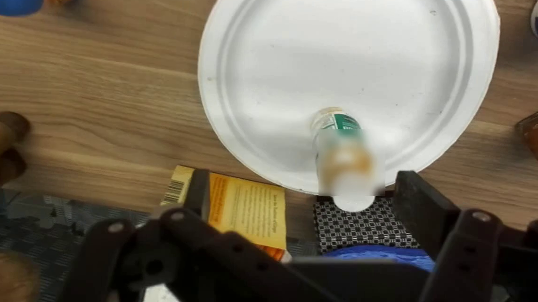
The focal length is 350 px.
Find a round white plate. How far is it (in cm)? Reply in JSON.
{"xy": [340, 34], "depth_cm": 26.5}
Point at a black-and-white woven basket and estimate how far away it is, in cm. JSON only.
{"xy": [358, 229], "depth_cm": 29.7}
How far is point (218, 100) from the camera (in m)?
0.28
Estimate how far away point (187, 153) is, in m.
0.34
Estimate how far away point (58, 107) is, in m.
0.33
